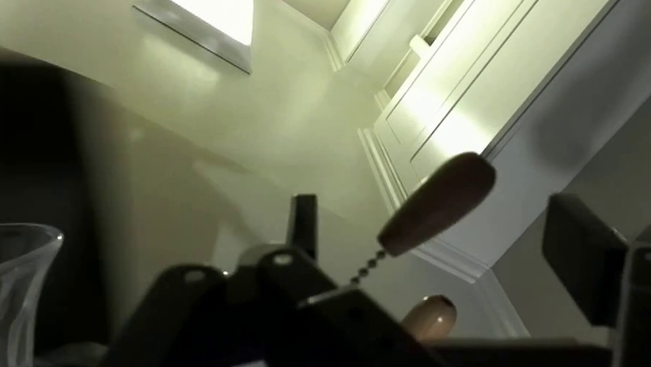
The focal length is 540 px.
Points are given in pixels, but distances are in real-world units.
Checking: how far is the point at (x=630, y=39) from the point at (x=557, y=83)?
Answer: Best guess: 23.4 cm.
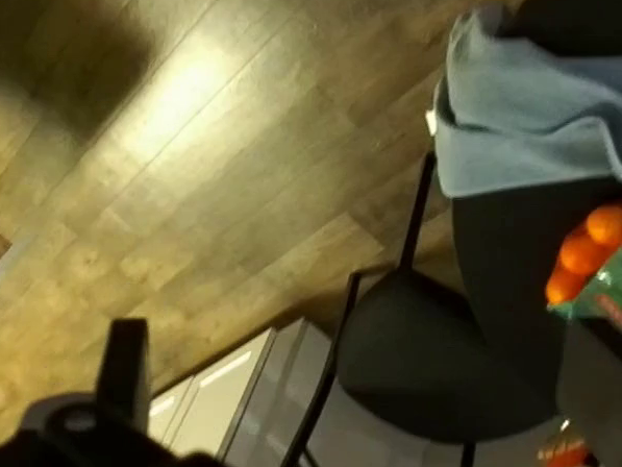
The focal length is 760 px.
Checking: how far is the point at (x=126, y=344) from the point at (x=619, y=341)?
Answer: Best guess: 9.3 cm.
